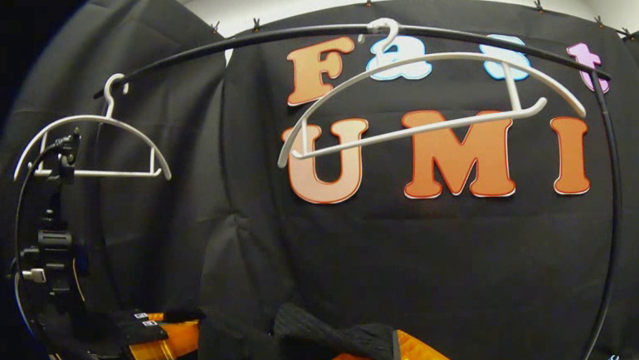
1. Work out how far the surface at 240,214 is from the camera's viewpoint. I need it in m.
1.045 m
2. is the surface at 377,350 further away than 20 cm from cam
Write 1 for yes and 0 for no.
0
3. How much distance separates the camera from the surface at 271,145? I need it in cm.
103.3 cm
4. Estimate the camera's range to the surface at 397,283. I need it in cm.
80.5 cm
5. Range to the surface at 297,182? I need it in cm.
96.3 cm
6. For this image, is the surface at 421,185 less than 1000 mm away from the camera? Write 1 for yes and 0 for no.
1
